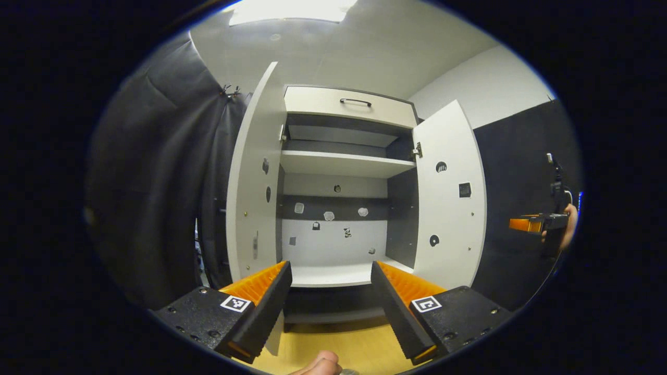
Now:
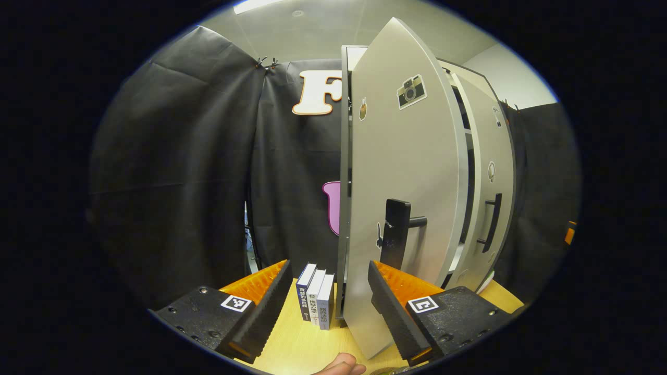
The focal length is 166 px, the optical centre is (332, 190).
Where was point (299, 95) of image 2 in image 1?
hidden
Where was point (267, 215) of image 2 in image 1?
[213, 231]
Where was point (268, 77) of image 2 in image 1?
[228, 106]
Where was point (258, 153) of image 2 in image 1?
[210, 176]
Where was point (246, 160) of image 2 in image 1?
[199, 180]
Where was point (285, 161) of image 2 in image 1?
hidden
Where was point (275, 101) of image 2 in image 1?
[230, 130]
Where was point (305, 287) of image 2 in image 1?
hidden
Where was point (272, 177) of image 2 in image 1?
[219, 197]
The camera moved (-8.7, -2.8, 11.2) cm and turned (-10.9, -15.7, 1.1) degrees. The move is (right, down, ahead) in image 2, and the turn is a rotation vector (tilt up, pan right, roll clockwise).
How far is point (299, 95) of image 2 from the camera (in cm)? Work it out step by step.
In image 1: hidden, so can't triangulate
Depth by eye ≈ 64.8 cm
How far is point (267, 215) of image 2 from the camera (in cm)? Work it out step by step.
In image 1: (213, 231)
Lens distortion: too large to triangulate
Depth by eye ≈ 69.7 cm
